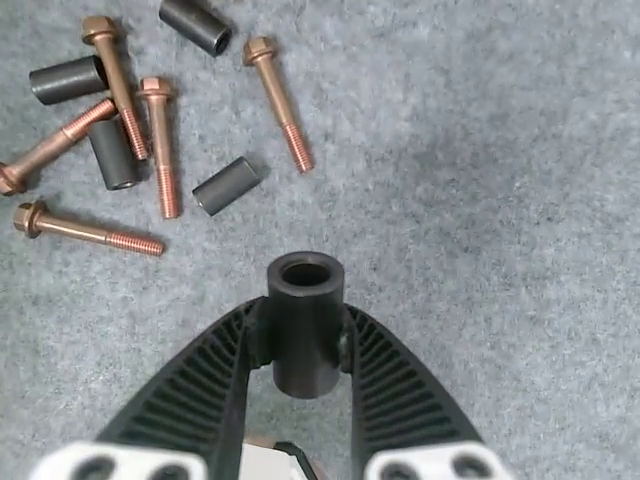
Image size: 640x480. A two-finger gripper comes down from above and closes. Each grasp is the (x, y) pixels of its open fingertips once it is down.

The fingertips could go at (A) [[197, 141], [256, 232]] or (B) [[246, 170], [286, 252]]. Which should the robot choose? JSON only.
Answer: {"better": "A", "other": "finger_hits_object"}

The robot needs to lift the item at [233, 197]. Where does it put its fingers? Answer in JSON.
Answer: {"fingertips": [[206, 157], [249, 216]]}

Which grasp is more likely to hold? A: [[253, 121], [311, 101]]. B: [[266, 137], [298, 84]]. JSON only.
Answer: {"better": "A", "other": "slips"}

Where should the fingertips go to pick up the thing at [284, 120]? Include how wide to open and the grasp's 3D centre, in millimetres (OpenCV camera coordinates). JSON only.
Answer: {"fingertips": [[247, 103], [302, 81]], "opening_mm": 34, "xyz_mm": [-31, -84, 255]}

